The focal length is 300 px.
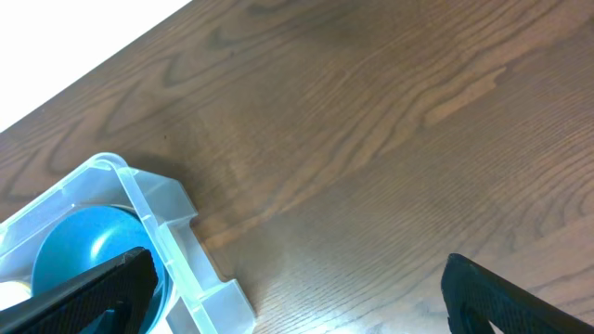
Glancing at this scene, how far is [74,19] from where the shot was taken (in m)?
0.416

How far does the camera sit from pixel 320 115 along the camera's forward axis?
1.352ft

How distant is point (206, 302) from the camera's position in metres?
0.308

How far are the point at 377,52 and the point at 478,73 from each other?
13.0 cm

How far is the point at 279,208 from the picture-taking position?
1.352 feet

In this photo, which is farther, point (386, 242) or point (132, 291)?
point (386, 242)

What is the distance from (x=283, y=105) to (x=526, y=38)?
0.318m

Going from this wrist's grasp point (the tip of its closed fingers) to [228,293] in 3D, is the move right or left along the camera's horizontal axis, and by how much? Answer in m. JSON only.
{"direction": "left", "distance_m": 0.080}

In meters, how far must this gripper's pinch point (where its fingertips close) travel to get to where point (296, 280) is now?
0.328

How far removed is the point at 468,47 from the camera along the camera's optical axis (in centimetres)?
38.4

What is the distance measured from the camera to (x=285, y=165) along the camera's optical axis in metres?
0.416

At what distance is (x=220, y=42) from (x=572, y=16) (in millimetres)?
456

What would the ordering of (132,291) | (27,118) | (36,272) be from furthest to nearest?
(27,118), (36,272), (132,291)

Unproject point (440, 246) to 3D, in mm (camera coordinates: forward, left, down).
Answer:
(371, -181, 100)

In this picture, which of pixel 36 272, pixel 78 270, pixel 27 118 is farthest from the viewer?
pixel 27 118

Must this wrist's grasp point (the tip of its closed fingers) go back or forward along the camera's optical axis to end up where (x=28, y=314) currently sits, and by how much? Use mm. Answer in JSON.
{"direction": "back", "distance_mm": 34}

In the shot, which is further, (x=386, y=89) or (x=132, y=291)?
(x=386, y=89)

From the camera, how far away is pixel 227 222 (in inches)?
16.70

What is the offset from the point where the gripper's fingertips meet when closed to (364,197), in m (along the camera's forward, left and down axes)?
(0.298, -0.091, 0.006)

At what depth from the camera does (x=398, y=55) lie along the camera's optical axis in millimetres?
399

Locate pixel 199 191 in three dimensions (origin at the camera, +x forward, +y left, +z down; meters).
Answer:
(0.436, 0.138, 0.037)

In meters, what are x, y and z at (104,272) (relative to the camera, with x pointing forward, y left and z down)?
(0.079, 0.050, 0.028)

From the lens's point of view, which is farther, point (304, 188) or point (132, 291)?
point (304, 188)

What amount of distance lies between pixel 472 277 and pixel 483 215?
0.345 metres

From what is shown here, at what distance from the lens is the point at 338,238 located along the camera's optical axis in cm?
39.5

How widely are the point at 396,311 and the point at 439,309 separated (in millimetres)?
51

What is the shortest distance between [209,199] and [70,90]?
1.005ft
